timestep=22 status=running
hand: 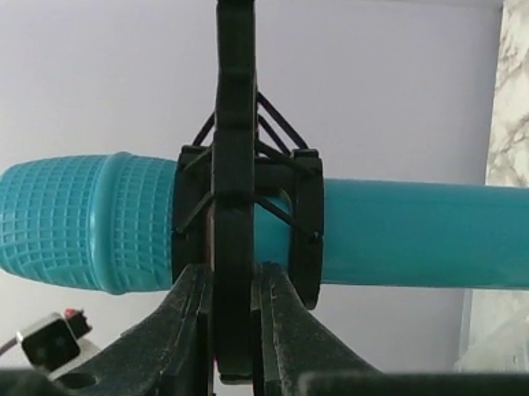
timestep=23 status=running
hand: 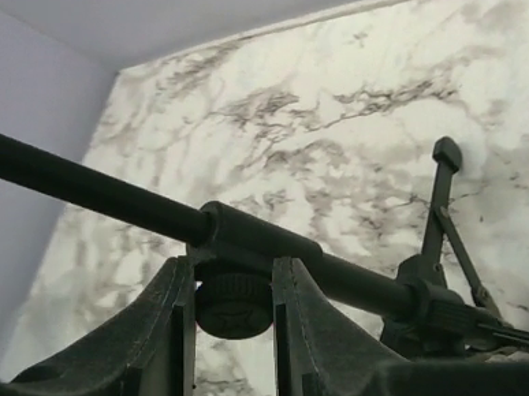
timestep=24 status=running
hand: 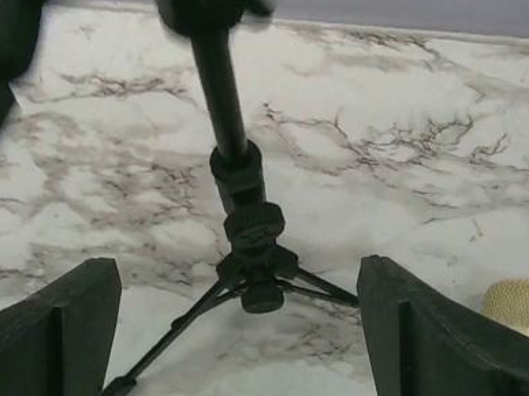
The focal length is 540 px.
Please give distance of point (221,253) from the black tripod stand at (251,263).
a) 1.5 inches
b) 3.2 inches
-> b
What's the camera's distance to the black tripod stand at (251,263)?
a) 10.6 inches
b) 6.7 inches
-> a
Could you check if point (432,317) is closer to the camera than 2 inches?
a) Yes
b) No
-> b
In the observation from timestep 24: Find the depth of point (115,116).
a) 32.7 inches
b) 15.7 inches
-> b
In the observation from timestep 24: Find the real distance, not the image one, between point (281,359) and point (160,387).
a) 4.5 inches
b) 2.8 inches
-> b
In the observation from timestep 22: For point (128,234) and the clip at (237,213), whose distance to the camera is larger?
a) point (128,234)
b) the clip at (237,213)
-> a
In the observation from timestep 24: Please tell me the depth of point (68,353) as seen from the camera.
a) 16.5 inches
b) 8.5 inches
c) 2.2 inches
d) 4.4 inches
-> d
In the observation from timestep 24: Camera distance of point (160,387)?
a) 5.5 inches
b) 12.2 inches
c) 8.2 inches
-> b
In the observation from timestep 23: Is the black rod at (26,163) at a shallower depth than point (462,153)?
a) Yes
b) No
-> a
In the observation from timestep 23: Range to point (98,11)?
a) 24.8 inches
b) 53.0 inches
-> a
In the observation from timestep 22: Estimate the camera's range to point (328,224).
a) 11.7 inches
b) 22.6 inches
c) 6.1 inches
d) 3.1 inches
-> c
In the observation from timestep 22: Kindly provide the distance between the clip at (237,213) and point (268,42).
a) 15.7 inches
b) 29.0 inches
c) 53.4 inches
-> b
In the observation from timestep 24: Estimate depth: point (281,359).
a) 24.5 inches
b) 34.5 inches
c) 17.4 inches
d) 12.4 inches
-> d
